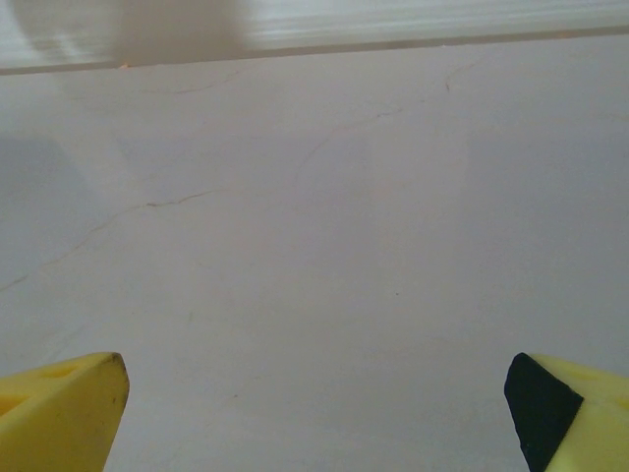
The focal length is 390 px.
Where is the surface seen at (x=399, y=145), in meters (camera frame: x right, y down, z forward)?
(0.063, -0.066, 0.278)

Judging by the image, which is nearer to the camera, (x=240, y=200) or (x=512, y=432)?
(x=512, y=432)

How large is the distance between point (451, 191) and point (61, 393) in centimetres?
22.3

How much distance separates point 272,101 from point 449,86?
0.15 m

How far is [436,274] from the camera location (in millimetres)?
202

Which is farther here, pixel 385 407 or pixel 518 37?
pixel 518 37

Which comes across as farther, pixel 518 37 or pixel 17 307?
pixel 518 37

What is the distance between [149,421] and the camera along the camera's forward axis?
0.576 feet

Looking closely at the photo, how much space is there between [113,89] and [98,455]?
44.1cm

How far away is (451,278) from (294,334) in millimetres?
86

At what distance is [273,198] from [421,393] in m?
0.15

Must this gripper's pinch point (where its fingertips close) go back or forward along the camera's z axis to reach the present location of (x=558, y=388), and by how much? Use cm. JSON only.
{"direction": "back", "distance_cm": 1.8}

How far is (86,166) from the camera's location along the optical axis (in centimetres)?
33.1

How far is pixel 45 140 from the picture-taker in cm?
37.7

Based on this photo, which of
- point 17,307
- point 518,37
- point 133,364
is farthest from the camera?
point 518,37

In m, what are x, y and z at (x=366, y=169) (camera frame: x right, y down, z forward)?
(0.037, -0.046, 0.267)

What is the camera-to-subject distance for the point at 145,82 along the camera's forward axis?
1.405 feet

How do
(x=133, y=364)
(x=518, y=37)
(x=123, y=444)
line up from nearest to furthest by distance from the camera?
(x=123, y=444) < (x=133, y=364) < (x=518, y=37)

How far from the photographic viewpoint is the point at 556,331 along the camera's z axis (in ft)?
0.56

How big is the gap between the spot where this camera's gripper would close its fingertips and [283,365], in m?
0.10

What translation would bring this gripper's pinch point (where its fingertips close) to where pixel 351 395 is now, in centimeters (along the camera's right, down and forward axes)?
(1.6, 3.6, 7.5)

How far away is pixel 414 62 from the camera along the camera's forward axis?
356 mm

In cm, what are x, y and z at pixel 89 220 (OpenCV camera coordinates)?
(-16.3, -1.1, 28.0)

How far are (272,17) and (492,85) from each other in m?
0.24

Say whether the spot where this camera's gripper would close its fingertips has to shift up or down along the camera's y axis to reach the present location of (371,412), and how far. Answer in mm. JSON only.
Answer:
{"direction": "down", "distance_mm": 41}

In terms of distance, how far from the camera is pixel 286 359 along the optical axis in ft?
0.61

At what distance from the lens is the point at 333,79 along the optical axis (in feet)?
1.18
